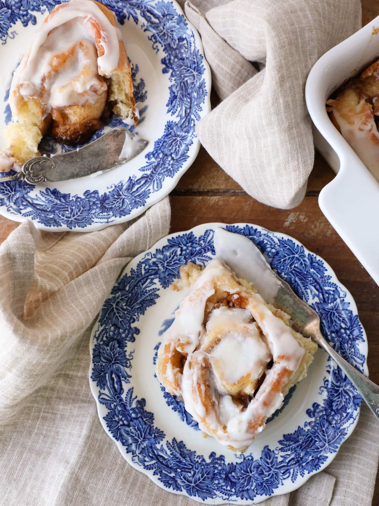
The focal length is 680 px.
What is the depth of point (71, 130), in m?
0.463
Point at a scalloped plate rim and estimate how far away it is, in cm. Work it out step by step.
Location: (304, 476)
Opposite edges: (224, 503), (240, 221)
Apparent size = sqrt((240 - 224)**2 + (503 - 221)**2) = 282 px
Physical size ~ 18.0 cm
Distance = focal length * physical size / apparent size = 680 * 18.0 / 282 = 43.4 cm
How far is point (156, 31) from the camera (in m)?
0.468
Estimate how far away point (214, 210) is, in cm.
46.8
